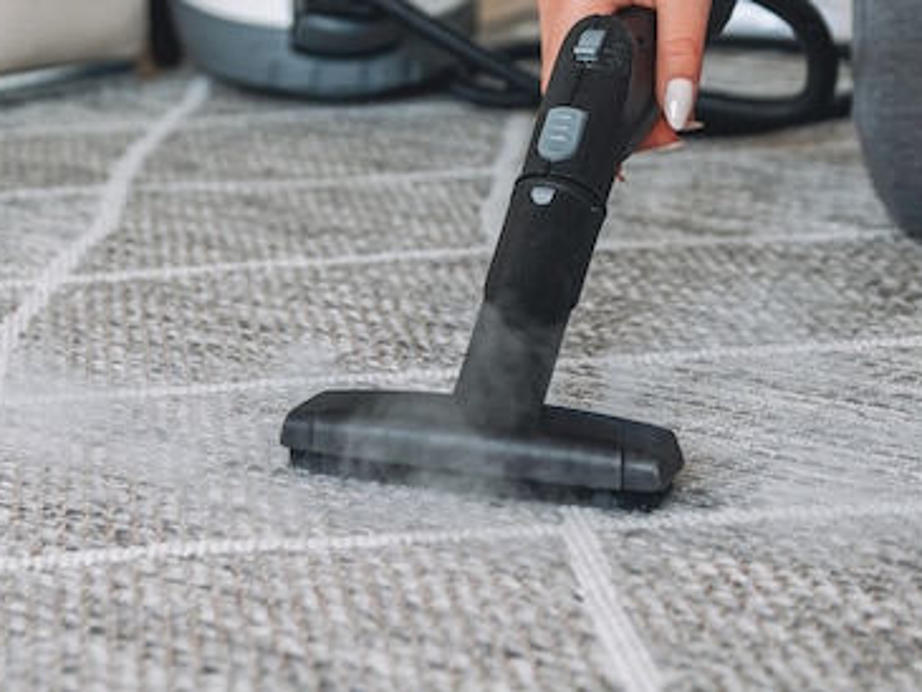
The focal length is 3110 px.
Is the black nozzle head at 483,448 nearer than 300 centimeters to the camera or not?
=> yes
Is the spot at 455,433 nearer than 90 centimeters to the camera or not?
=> no
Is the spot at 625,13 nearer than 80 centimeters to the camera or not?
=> no
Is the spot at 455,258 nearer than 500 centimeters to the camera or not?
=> yes
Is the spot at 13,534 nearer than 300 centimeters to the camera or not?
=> yes
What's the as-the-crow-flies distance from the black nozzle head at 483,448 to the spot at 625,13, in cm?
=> They're about 25.2 centimeters apart.
